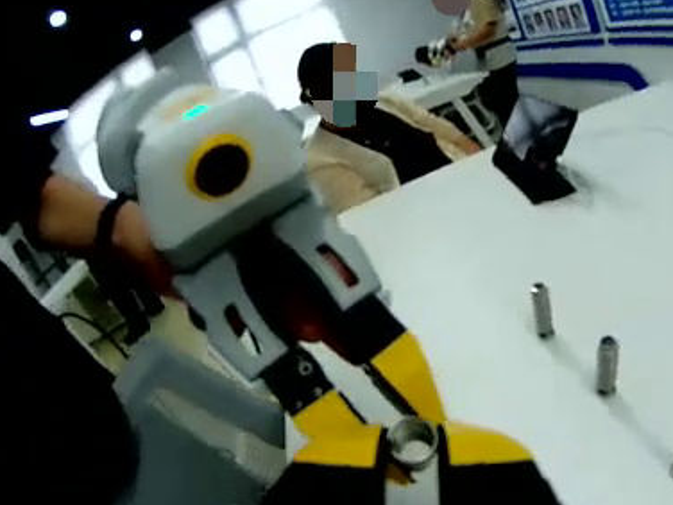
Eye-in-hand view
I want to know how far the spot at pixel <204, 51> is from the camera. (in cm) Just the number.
382.0

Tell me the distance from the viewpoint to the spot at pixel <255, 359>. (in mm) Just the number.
141

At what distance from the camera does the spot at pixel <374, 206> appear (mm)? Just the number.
735

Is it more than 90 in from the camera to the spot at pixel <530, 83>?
yes

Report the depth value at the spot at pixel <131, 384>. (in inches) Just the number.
11.0

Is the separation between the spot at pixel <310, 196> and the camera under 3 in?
no

